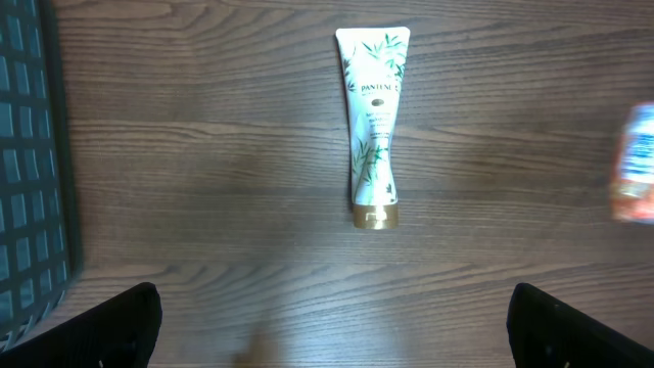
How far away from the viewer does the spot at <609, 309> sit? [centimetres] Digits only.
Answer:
42.2
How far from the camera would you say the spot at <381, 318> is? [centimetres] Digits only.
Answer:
40.3
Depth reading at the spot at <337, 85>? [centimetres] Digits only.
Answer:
36.8
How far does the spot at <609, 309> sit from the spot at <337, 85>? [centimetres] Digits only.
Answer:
44.6
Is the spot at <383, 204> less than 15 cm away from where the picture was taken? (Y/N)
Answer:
N
